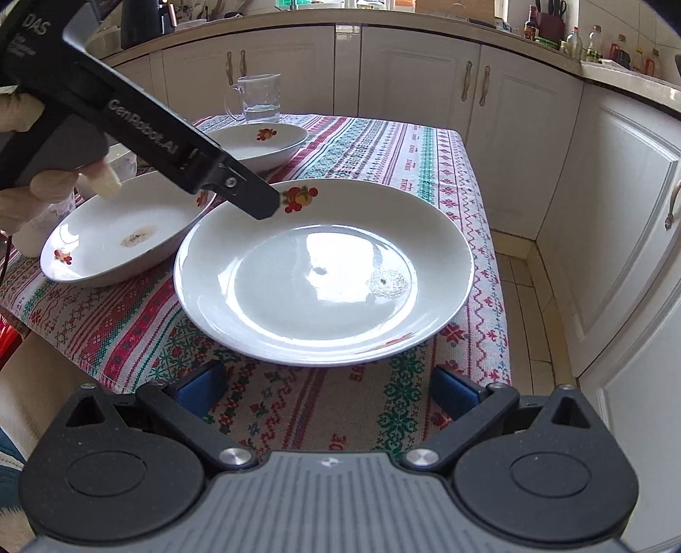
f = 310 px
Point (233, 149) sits 416 millimeters from the camera.
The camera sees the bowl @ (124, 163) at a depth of 312 millimeters.
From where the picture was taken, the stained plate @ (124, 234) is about 253 millimeters away.
